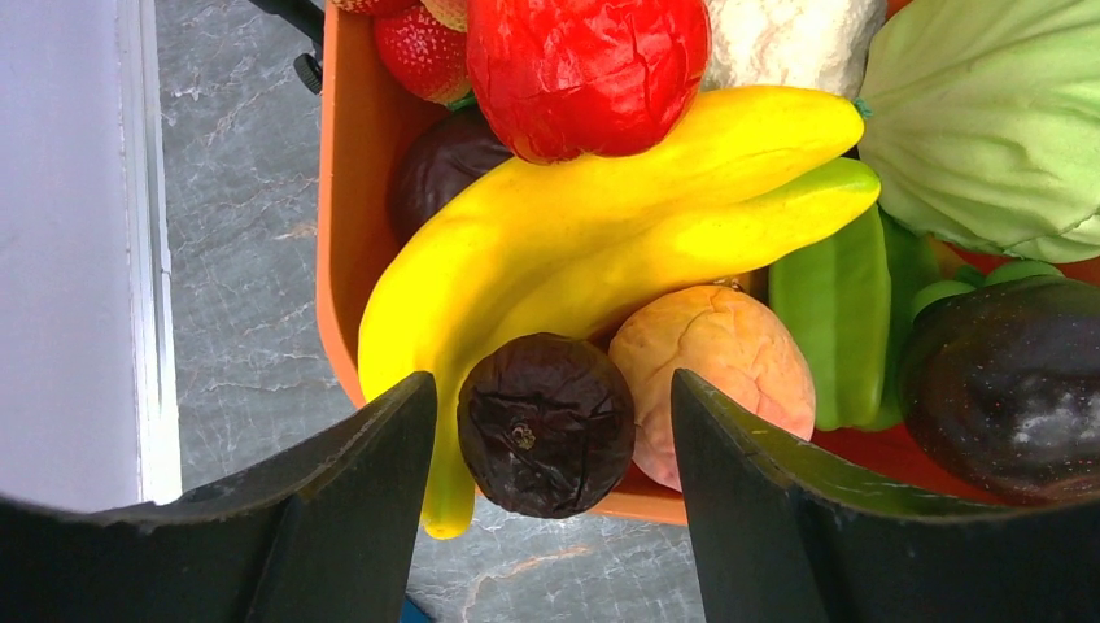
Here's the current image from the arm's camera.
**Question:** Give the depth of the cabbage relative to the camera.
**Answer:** 5.7 in

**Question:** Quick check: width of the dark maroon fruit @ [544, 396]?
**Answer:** 1.8 in

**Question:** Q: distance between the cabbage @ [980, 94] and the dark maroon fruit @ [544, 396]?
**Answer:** 5.4 in

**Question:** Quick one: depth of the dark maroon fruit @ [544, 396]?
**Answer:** 5.7 in

